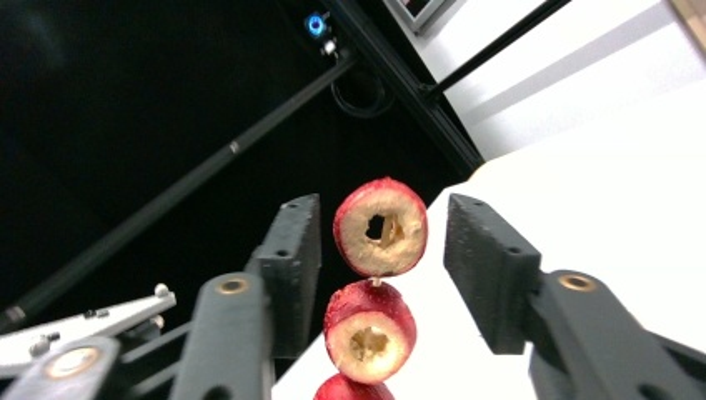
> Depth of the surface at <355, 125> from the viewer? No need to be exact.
1.45 m
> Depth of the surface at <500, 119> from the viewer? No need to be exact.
1.66 m
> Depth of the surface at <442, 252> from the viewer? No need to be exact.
0.44 m
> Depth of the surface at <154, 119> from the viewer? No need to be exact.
1.14 m
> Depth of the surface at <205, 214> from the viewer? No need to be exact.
1.15 m
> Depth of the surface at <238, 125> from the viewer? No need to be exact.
1.25 m
